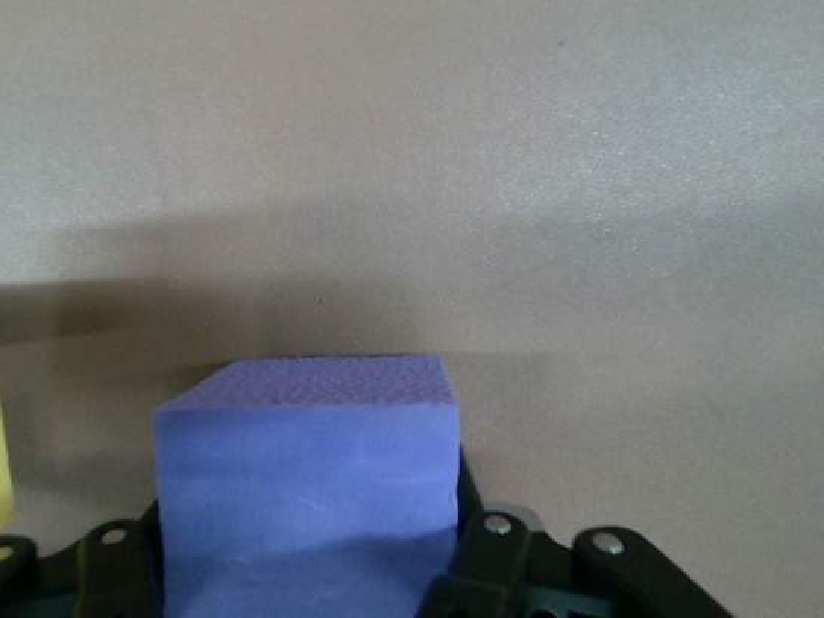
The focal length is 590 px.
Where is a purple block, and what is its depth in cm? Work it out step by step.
Pixel: (307, 472)
Opposite edges: (158, 487), (456, 487)
Span in the image = 456 - 158 = 298 px
Real span ≈ 5.7 cm
Distance = focal length · real span / span in the image = 590 · 5.7 / 298 = 11.3 cm
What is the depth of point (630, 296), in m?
0.174
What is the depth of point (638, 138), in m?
0.172
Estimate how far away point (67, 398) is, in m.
0.186
